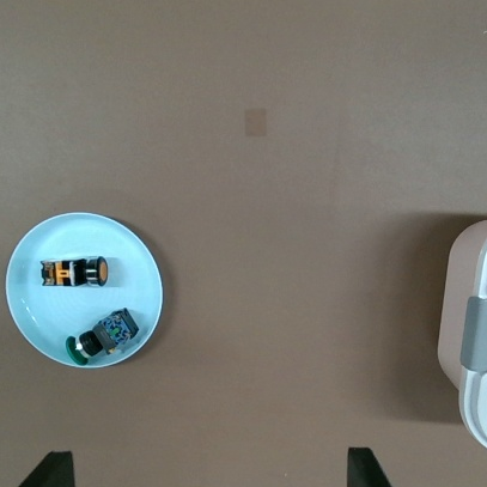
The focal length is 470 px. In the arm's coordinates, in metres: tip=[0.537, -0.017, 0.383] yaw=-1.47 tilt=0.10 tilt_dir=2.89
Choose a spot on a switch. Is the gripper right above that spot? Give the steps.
Switch: pixel (75, 271)
Where the gripper would land: (246, 273)
Offset right in the picture ≈ -0.189 m
Offset up in the picture ≈ 0.013 m
Picture right, in the arm's axes = (cos(yaw), sin(yaw)) = (cos(-1.47), sin(-1.47)) = (0.101, -0.995)
Picture up, in the arm's axes = (-sin(yaw), cos(yaw)) = (0.995, 0.101)
Move = offset right × picture right + offset up × picture up = -0.189 × (0.101, -0.995) + 0.013 × (0.995, 0.101) = (-0.006, 0.189) m
Target = tip + move = (0.537, -0.017) + (-0.006, 0.189) = (0.531, 0.172) m
Distance to move = √((-0.006)² + 0.189²) = 0.189 m
Lined up (within 0.02 m)? 0.189 ≥ 0.02, so no
